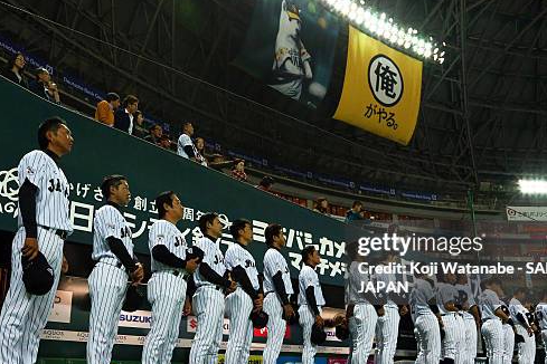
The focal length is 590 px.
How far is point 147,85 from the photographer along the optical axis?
55.9 feet

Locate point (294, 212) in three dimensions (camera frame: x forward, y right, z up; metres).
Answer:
(9.98, 0.36, -0.52)

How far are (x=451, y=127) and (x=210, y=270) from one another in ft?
75.4

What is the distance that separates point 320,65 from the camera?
1472 cm

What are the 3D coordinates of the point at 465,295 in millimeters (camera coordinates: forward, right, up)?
(8724, 2841, -1677)

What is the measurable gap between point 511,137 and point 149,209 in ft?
80.1

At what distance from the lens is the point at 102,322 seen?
15.1 ft

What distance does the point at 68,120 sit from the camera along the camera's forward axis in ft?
21.8

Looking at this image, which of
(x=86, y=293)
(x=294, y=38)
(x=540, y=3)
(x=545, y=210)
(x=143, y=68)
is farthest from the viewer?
(x=545, y=210)

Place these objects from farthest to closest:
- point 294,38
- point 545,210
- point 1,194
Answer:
1. point 545,210
2. point 294,38
3. point 1,194

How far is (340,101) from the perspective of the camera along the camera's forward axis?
15.5 meters

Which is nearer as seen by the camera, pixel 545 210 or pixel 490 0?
pixel 490 0

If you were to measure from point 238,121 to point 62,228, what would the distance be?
59.5 feet

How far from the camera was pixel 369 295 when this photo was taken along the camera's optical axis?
7.48 metres

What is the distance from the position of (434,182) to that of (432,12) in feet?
31.7

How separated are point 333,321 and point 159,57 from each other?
12.3m

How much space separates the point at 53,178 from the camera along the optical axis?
410cm

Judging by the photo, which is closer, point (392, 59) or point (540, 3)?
point (392, 59)

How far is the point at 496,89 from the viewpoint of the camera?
84.5ft

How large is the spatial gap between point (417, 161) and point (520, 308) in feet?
52.0

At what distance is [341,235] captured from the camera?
10.9m

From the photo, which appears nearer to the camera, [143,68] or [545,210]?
[143,68]

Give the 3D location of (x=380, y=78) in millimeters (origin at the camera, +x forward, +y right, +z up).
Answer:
(16086, 2910, 2802)
